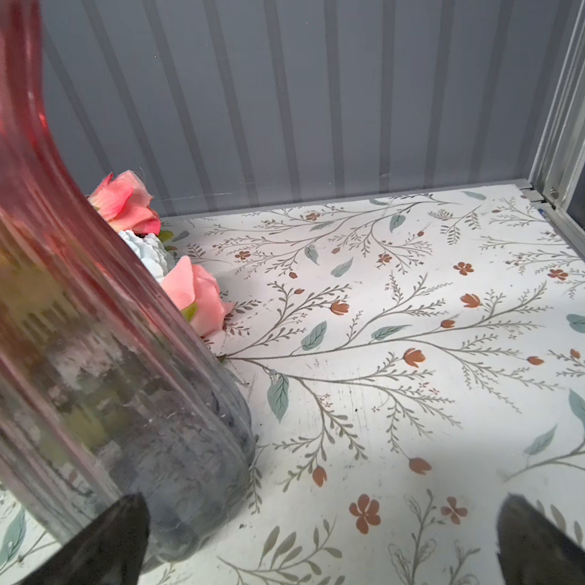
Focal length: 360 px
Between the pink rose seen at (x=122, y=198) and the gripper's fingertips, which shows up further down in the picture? The gripper's fingertips are further down in the picture.
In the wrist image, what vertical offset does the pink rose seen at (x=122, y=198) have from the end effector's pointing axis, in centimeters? 3.2 cm up.
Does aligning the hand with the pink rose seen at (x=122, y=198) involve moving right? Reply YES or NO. NO
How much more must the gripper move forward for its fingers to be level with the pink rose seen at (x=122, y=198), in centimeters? Something like 24.6 cm.
